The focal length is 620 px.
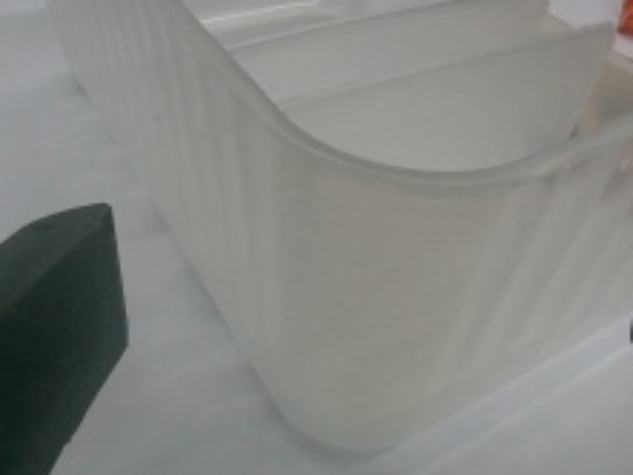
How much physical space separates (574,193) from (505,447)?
0.083 m

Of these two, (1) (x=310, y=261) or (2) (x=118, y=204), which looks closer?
(1) (x=310, y=261)

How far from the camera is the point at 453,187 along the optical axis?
72 mm

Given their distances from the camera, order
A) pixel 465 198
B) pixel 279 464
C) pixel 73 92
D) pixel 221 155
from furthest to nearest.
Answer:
pixel 73 92 → pixel 279 464 → pixel 221 155 → pixel 465 198

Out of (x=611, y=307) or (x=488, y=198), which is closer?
(x=488, y=198)

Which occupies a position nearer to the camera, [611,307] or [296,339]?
[296,339]

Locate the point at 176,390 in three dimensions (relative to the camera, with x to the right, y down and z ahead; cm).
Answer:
(-3.5, 3.8, 15.6)

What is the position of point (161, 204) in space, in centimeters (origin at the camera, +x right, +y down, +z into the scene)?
(-4.6, -1.0, 19.0)

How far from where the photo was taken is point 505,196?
76mm

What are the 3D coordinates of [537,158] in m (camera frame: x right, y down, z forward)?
(0.028, -0.010, 0.077)

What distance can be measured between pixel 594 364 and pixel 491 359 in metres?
0.054

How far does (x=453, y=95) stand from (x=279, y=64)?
4.6 centimetres

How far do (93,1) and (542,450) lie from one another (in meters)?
0.160

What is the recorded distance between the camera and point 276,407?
0.502 ft

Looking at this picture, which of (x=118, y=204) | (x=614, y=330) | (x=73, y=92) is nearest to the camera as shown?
(x=614, y=330)

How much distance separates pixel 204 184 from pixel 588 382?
114 mm

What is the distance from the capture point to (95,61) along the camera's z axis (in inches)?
7.78

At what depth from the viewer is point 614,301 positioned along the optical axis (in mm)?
156

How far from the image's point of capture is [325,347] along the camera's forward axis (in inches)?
4.14

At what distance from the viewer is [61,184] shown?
0.694 ft

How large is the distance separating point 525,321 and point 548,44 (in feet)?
0.280

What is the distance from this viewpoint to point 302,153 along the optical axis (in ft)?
0.246

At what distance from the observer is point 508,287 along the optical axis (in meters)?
0.102
